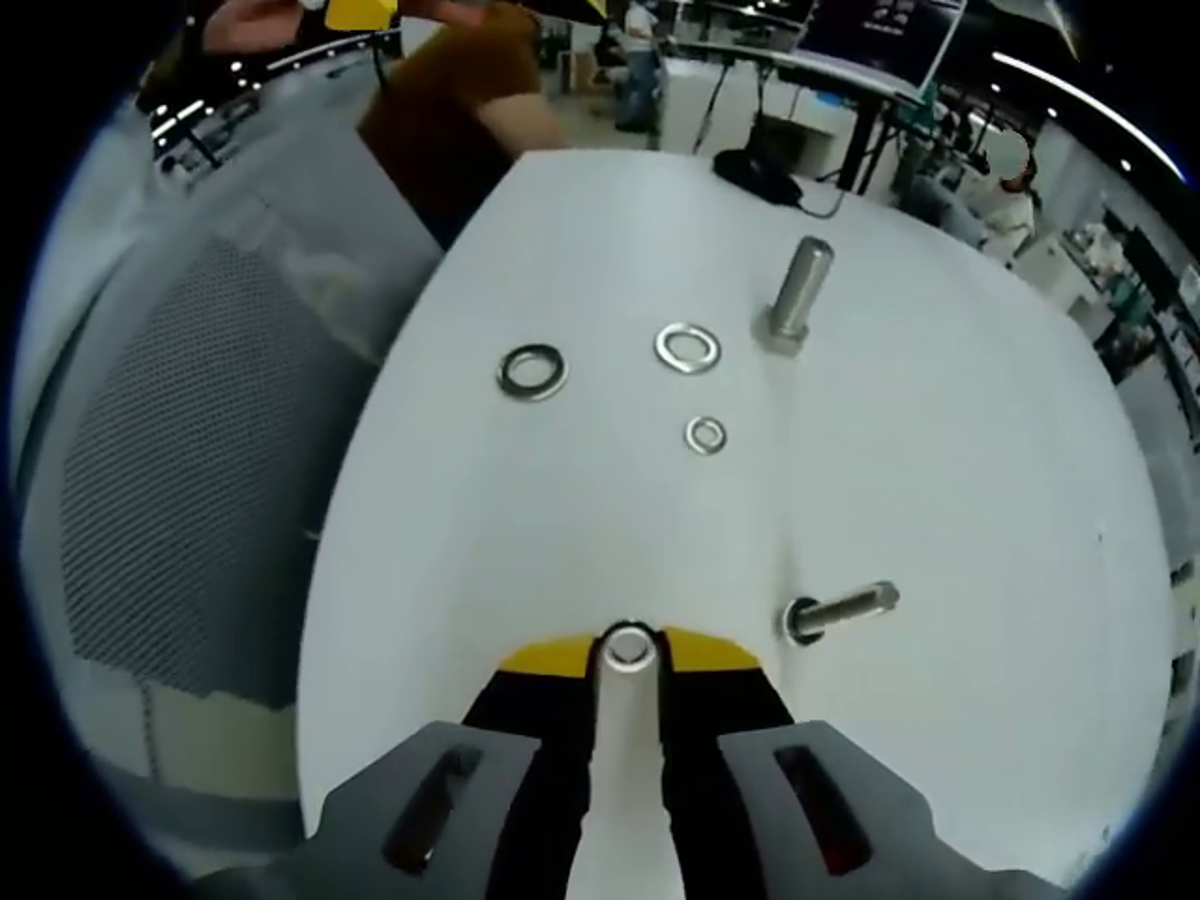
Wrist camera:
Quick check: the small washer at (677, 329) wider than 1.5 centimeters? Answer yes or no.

Yes

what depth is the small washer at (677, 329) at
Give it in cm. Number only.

21.2

